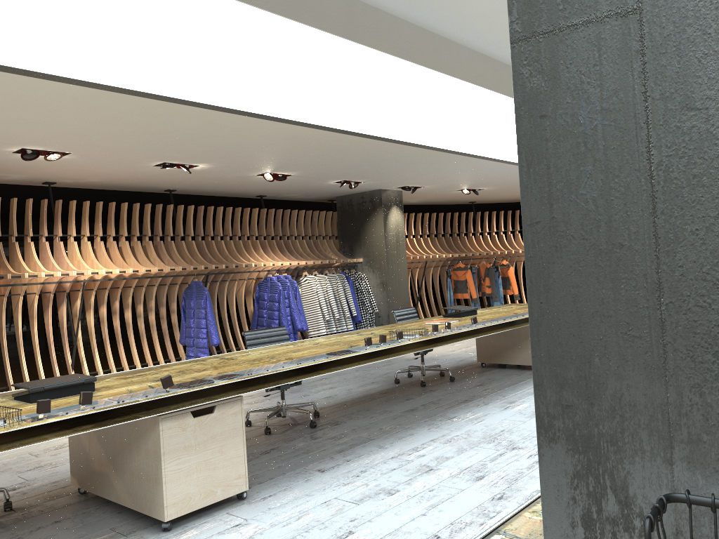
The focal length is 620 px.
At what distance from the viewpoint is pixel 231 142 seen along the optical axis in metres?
6.58

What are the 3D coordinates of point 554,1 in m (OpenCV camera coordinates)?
(0.31, -0.40, 0.98)

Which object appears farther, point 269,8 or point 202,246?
point 202,246

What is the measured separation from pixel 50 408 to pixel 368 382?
463 centimetres

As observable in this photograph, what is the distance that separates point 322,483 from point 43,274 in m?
4.89

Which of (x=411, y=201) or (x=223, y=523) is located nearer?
(x=223, y=523)

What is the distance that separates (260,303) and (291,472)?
19.5ft

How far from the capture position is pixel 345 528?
3.27 m

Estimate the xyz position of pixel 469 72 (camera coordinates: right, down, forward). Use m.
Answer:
(0.72, -1.23, 4.10)

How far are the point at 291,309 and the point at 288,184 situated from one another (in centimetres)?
198

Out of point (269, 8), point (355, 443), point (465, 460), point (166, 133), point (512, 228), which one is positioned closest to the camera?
point (269, 8)

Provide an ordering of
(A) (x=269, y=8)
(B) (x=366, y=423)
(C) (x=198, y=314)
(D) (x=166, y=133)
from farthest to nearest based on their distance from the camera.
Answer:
(C) (x=198, y=314) → (D) (x=166, y=133) → (B) (x=366, y=423) → (A) (x=269, y=8)

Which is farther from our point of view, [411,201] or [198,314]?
[411,201]

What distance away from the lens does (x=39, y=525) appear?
3.58 m

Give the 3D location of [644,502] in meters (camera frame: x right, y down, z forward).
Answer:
(0.42, 0.36, 0.91)

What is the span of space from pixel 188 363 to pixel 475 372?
13.7ft

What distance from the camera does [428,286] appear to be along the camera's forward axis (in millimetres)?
13854

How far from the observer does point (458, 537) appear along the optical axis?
3.07m

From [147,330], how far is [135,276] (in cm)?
831

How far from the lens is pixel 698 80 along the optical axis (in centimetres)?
85

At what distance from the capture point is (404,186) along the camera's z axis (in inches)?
434

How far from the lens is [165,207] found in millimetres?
12952

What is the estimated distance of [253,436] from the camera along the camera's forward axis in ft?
17.3
